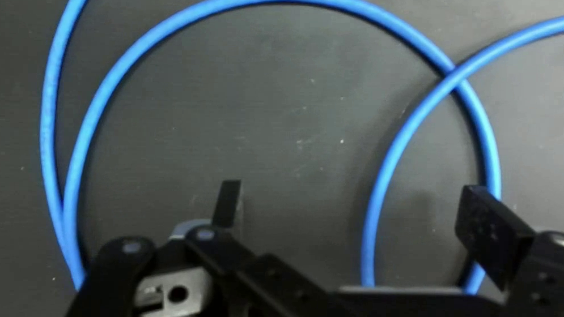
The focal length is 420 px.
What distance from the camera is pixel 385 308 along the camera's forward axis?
0.092 metres

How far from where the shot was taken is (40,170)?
0.203 m

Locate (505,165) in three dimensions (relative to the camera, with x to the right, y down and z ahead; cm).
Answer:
(9.7, 0.3, 18.3)

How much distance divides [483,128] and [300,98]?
0.256 ft

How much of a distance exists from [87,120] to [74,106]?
15 millimetres

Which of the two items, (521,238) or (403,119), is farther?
(403,119)

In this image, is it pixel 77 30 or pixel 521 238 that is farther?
pixel 77 30

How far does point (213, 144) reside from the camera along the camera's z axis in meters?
0.194

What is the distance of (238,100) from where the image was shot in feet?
0.622

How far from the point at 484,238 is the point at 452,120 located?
5.8 centimetres

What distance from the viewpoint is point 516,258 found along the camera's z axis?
0.128m

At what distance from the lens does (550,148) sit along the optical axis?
0.593 ft

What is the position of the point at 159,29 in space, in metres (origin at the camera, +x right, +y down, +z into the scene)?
(-0.054, -0.057, 0.182)

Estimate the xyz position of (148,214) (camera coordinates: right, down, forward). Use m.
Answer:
(-0.065, 0.027, 0.201)

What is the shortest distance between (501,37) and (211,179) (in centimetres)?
14.1

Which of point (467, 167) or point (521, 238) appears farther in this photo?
point (467, 167)

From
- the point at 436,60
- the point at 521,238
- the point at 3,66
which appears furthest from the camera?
the point at 3,66

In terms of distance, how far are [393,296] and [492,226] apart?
0.205ft

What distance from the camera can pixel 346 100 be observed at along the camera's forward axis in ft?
0.607

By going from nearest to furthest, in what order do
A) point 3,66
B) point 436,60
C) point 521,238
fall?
1. point 521,238
2. point 436,60
3. point 3,66

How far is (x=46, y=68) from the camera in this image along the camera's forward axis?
0.641 ft

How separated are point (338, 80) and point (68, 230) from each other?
14.6 cm

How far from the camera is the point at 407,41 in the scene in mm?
177
